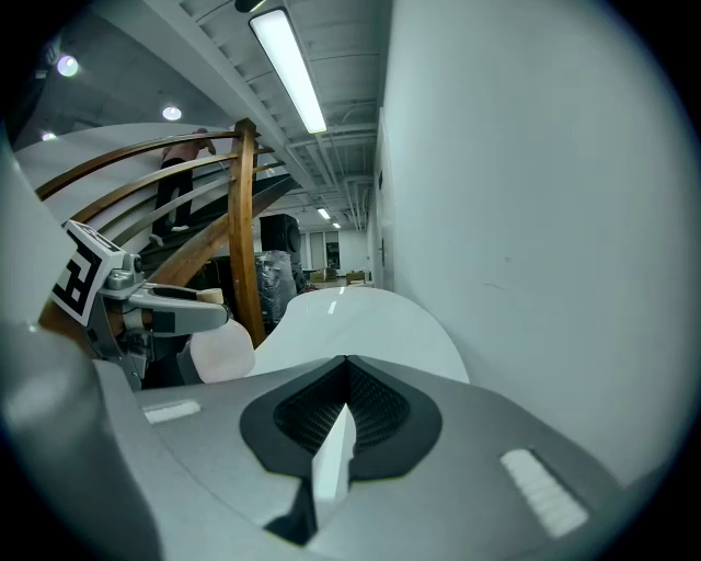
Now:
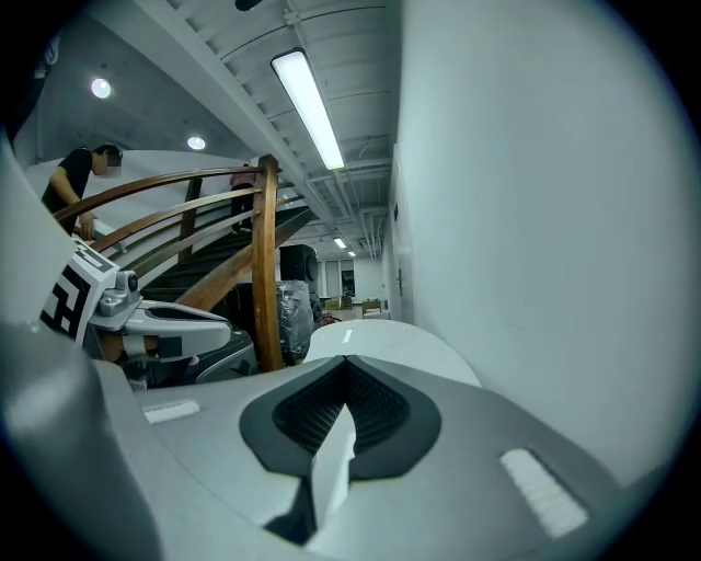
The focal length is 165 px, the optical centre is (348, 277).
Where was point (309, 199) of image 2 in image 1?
[290, 166]
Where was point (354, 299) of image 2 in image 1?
[339, 272]
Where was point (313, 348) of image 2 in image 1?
[289, 315]
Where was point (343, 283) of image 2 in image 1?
[328, 255]
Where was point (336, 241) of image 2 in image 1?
[320, 212]
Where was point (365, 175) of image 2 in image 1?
[349, 141]
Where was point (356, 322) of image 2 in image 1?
[339, 292]
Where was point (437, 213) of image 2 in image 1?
[419, 174]
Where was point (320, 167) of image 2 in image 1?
[301, 131]
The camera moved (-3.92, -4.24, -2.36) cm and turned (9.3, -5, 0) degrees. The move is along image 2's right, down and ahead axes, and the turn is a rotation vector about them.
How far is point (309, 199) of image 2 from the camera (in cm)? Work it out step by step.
Match in image 1: (290, 166)
Lens distortion: too large to triangulate
Depth ~ 228.9 cm
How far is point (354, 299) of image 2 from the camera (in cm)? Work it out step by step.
Match in image 1: (339, 272)
Lens distortion: small
Corrected for the turn = (339, 272) rotated by (-9.3, 5, 0) degrees = (353, 299)
Shift in x = 353 - 354 = -1 px, too small to triangulate
Depth ~ 435.9 cm
